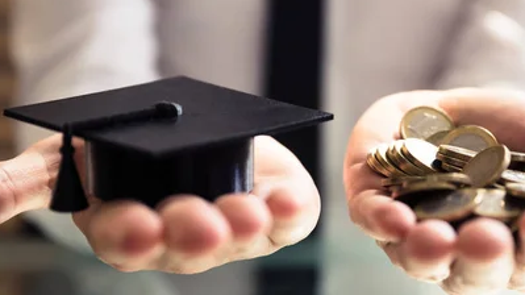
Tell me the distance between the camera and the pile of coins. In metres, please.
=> Maybe 0.699 m.
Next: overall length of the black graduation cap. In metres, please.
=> 0.151 m.
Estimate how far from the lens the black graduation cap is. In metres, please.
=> 0.649 m.
